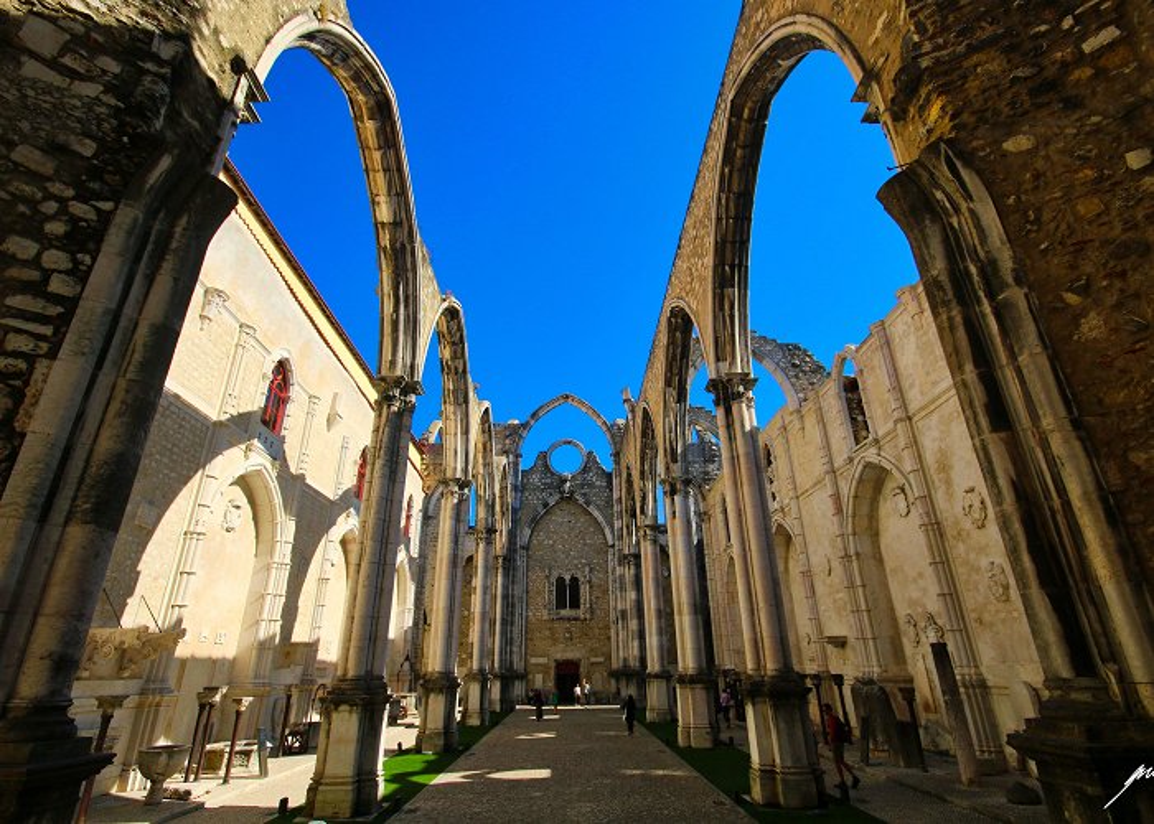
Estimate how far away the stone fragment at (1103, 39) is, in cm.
351.4
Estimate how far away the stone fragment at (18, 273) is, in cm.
323.4
